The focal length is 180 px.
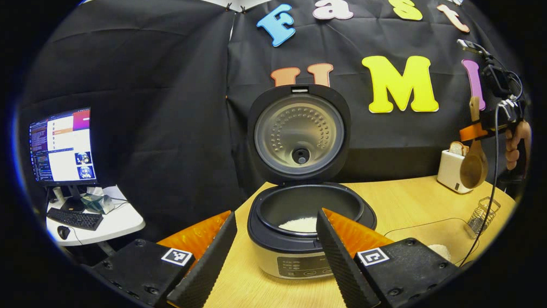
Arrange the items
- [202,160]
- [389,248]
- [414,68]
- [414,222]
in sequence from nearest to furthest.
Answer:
1. [389,248]
2. [414,222]
3. [414,68]
4. [202,160]

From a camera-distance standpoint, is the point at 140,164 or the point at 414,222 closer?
the point at 414,222

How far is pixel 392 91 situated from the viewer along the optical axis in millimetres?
519

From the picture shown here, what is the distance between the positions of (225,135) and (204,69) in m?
0.442

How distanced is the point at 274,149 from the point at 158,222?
849mm

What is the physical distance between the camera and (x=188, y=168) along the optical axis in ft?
2.654

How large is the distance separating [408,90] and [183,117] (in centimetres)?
103.2

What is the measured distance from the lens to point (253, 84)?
0.797 metres

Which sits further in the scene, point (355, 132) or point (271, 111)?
point (355, 132)

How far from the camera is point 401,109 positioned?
52.0cm

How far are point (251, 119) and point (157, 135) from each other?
0.637 meters

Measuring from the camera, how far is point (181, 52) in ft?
2.145

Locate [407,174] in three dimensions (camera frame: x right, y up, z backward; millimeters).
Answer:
(577, -118, -575)

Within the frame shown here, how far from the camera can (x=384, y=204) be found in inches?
17.31

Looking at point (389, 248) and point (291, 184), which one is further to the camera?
point (291, 184)

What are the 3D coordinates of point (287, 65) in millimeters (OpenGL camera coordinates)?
(62, 477, -715)

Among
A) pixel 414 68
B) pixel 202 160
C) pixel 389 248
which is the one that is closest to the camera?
pixel 389 248

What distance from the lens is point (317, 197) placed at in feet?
1.123

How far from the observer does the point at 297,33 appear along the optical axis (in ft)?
2.128

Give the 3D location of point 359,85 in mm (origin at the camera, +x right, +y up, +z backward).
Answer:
(350, 310, -585)

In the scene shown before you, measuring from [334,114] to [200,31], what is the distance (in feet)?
3.169

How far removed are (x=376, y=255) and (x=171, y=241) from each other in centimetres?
12.1

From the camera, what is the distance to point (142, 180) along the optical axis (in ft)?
2.183
